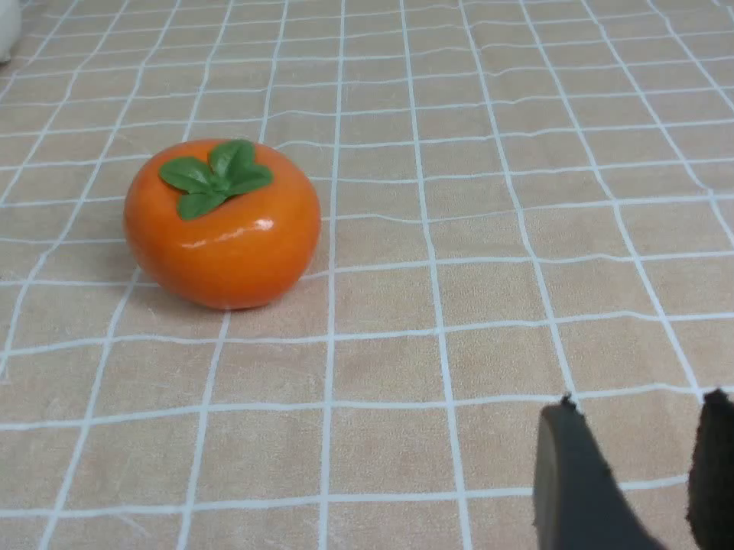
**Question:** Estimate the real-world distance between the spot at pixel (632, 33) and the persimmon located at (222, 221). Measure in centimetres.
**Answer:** 35.6 cm

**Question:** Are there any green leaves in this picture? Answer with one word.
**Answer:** Yes

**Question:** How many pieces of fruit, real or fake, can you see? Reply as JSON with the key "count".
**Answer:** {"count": 1}

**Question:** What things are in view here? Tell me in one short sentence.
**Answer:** There is an orange persimmon on a beige cloth with white grid lines, two dark gripper fingertips, and part of a white object in the corner.

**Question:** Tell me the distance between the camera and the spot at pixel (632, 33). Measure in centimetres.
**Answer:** 49.3 cm

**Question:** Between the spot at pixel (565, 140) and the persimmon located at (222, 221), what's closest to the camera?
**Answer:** the persimmon located at (222, 221)

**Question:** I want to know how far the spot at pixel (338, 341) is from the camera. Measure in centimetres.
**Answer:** 29.7 cm

